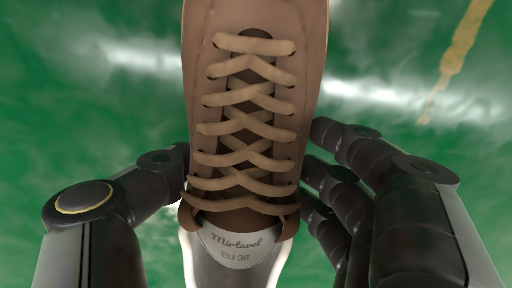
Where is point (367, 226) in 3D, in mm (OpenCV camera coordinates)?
(52, 38, 98)

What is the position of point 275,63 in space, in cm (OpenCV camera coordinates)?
(0.9, -3.9, 10.1)

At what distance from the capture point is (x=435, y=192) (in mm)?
68

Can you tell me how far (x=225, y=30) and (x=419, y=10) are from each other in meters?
0.18

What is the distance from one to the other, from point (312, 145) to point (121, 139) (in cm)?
20.4

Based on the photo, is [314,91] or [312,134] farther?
[312,134]

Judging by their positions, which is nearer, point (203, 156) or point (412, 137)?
point (203, 156)

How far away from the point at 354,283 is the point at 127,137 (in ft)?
0.76

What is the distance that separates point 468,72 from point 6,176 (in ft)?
1.64

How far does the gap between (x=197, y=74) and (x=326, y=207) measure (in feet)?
0.40

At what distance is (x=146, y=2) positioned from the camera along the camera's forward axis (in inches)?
6.78

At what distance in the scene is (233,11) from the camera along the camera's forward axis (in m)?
0.10

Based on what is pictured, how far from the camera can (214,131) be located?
0.318 ft

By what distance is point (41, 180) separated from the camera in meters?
0.24

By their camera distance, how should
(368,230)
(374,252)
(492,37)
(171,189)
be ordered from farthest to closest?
(492,37), (171,189), (368,230), (374,252)

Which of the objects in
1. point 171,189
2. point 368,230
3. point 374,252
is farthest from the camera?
point 171,189

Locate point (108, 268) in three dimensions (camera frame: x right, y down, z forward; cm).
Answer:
(-4.5, 3.8, 6.4)

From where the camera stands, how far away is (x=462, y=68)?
0.640 feet

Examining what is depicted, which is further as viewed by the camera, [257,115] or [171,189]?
[171,189]

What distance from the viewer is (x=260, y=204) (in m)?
0.10

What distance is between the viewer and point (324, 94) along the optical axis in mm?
204

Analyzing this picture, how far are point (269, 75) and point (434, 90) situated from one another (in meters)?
0.20

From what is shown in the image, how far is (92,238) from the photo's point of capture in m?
0.07
